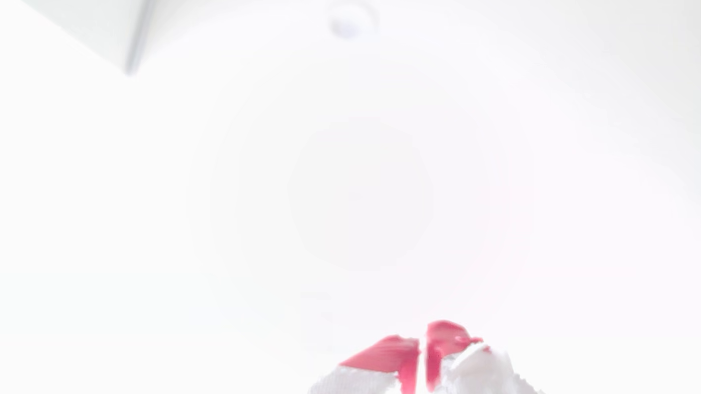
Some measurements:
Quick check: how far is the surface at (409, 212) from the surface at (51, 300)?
approx. 18.8 centimetres
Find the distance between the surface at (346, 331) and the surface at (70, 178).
approx. 15.7 centimetres
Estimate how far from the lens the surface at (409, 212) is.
approx. 27.9 centimetres
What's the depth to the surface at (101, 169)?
approx. 28.3 centimetres
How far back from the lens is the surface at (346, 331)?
approx. 28.0 centimetres
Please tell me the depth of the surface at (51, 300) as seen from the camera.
approx. 28.1 centimetres
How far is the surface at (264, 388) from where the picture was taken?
approx. 28.1 centimetres
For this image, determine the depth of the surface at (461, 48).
approx. 28.2 centimetres
